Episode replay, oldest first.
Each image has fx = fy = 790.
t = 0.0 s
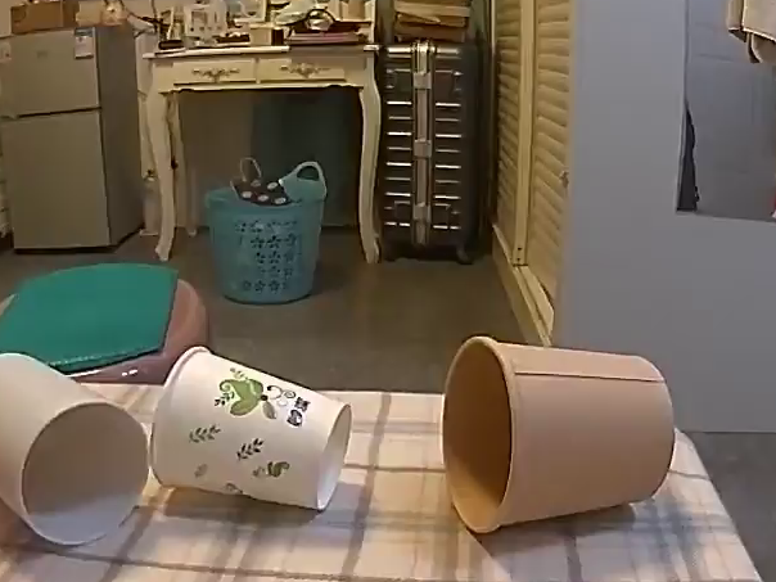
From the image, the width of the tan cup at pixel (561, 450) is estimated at 7.5 cm.
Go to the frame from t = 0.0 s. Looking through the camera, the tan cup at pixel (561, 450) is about 32.5 cm away.
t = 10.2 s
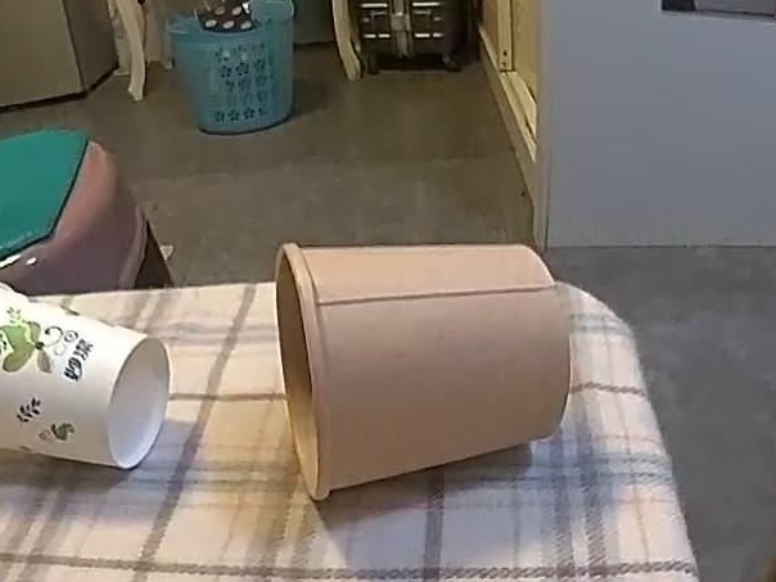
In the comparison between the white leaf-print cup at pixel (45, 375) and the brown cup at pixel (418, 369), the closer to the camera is the brown cup.
